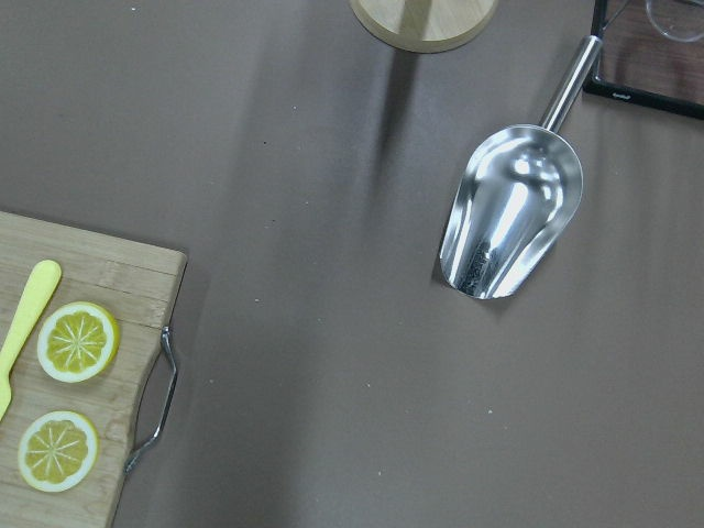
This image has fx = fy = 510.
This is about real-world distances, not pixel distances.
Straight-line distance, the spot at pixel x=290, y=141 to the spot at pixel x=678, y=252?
14.3 inches
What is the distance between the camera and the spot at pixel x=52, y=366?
15.1 inches
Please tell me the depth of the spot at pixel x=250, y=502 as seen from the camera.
15.8 inches
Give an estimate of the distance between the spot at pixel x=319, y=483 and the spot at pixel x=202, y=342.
5.8 inches
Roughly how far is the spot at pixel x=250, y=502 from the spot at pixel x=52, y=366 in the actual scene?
7.2 inches
